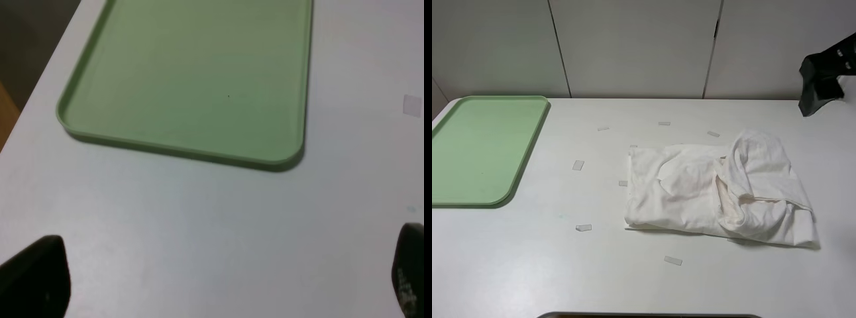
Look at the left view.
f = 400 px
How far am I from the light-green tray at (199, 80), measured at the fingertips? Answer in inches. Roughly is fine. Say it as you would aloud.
fourteen inches
